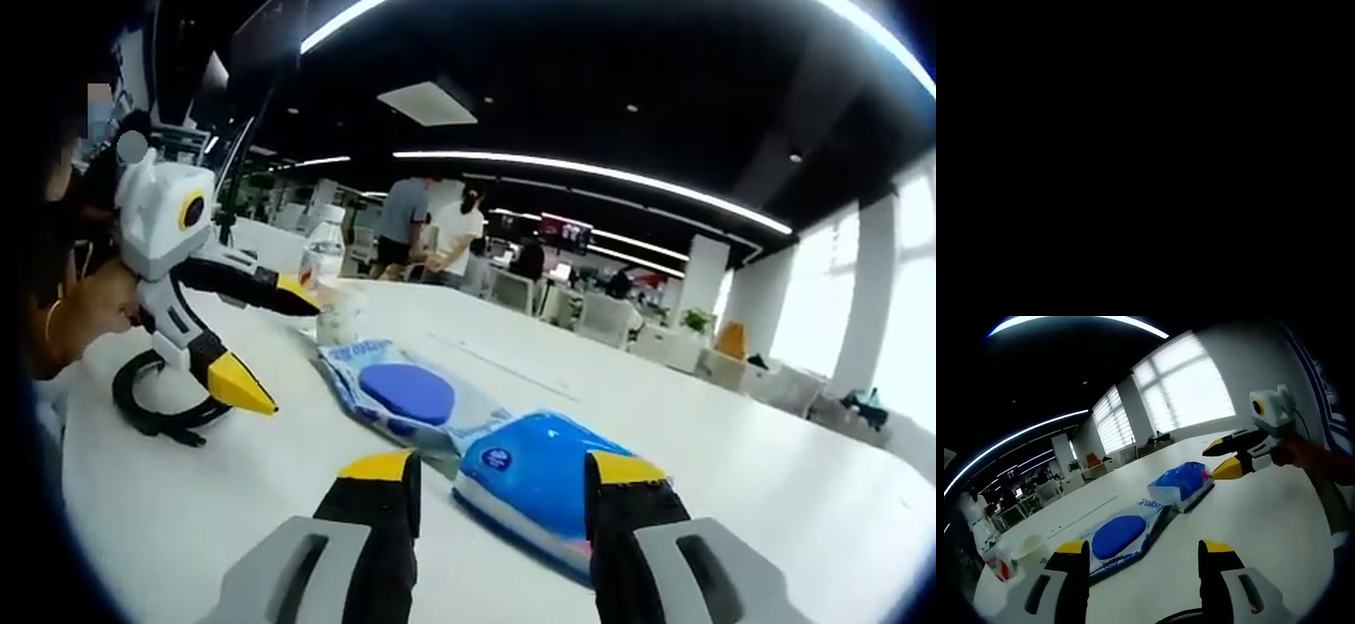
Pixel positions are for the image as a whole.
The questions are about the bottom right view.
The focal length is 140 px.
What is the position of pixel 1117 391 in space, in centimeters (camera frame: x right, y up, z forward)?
(-87.4, 257.0, 333.1)

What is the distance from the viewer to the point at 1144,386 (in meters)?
2.720

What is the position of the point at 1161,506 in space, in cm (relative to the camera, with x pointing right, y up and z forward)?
(2.6, -5.1, 25.1)

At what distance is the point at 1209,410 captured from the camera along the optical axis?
6.658ft

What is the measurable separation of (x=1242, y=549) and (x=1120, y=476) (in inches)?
30.35

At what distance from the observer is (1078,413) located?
4.047 meters

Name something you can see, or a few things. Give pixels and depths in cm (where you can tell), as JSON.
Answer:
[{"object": "plump blue pouch", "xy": [1183, 481], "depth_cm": 26.3}, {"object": "flat wipes pack", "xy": [1121, 536], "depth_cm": 21.7}, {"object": "small carton", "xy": [1001, 563]}, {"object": "long white table", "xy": [1278, 515]}, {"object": "paper cup", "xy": [1029, 547]}]

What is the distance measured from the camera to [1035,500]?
84.65 inches

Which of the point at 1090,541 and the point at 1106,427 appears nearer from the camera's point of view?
the point at 1090,541

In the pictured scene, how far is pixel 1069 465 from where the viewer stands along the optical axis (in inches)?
135.62

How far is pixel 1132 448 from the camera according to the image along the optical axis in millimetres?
3117

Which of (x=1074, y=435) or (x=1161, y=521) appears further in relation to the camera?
(x=1074, y=435)

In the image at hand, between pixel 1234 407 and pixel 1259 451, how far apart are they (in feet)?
7.486

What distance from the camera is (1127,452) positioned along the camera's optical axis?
3.078m

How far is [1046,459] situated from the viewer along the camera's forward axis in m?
4.543

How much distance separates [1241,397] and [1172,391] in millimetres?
1395

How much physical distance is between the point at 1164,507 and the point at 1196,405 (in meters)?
2.554

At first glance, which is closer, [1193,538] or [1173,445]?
[1193,538]
